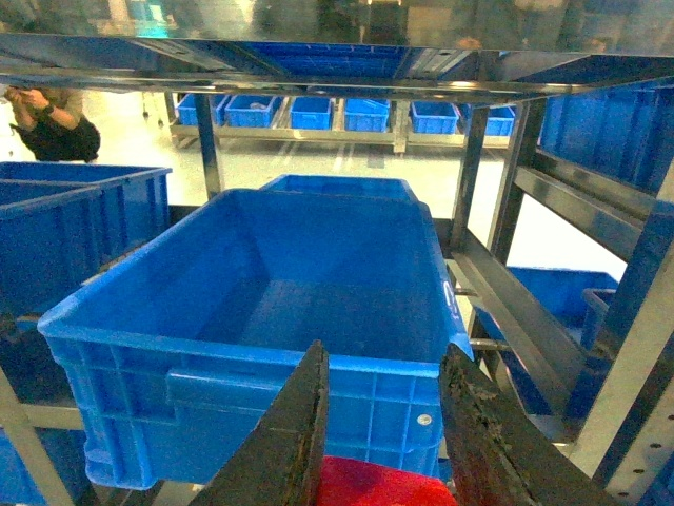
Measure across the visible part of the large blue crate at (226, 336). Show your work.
Physical span ≈ 31.6 cm
Edge pixels: (50, 346), (463, 324)
Apparent span = √((463 - 50)² + (346 - 324)²) = 414 px
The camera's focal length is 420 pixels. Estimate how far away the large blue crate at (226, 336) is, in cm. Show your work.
Depth = focal length · physical span / apparent span = 420 · 31.6 / 414 = 32.1 cm
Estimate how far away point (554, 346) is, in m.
0.59
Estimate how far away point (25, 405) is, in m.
0.48
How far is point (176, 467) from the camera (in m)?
0.36
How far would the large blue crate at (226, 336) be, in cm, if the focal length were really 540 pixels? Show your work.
Depth = focal length · physical span / apparent span = 540 · 31.6 / 414 = 41.2 cm
